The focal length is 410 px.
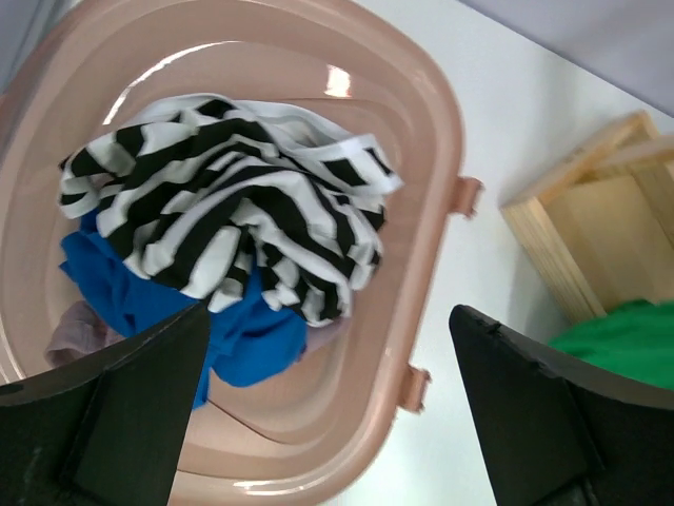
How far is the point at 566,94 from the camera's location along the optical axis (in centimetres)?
56.5

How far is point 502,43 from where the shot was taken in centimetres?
53.9

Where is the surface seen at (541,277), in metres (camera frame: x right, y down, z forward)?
(0.265, 0.027, 0.532)

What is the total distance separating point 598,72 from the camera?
1.916 ft

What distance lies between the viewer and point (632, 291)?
57.3cm

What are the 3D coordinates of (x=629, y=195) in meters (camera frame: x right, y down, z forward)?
(0.416, -0.088, 0.582)

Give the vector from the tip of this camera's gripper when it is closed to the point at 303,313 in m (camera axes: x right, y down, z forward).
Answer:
(-0.024, 0.023, 0.159)

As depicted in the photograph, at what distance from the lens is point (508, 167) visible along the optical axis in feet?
1.737

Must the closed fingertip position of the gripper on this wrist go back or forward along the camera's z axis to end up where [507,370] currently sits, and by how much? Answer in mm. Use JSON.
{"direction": "back", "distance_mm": 48}

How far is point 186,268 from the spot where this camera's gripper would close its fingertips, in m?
0.156

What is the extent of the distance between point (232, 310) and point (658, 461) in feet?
0.950

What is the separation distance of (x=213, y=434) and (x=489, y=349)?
1.043 ft

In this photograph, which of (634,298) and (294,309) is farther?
(634,298)

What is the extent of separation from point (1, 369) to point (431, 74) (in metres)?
0.412

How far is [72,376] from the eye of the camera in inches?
3.09

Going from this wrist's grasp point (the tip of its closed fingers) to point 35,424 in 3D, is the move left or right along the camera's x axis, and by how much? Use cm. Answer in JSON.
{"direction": "left", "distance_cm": 4.4}

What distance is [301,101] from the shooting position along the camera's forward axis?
0.431 metres

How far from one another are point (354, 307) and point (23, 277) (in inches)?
11.30

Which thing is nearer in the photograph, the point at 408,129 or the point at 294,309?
the point at 294,309

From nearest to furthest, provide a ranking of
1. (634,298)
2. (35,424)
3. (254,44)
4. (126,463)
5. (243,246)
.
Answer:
1. (35,424)
2. (126,463)
3. (243,246)
4. (254,44)
5. (634,298)

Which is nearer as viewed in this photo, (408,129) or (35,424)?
(35,424)

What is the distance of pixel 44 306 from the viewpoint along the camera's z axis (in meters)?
0.327

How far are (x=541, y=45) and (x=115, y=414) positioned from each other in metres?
0.663

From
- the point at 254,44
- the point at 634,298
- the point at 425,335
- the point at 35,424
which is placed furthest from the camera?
the point at 634,298

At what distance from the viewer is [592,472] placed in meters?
0.069

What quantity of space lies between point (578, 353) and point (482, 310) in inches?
4.42

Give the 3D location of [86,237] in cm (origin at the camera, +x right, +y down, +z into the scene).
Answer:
(-21.1, -1.6, 34.1)
